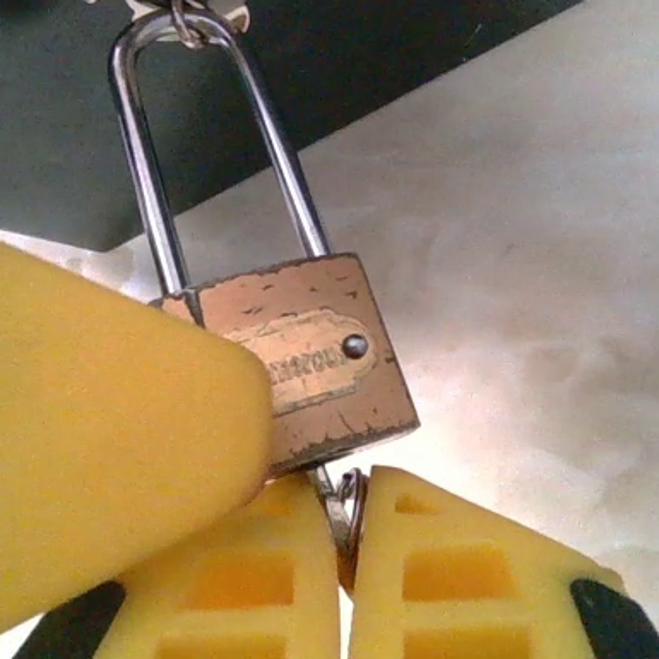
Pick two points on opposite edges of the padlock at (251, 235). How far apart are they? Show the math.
Physical span ≈ 2.5 cm
Edge pixels: (161, 283), (311, 205)
Span in pixels = √((311 - 161)² + (283 - 205)²) = 169 px
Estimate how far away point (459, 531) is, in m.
0.073
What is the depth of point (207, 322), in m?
0.085
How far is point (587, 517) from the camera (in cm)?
11.2
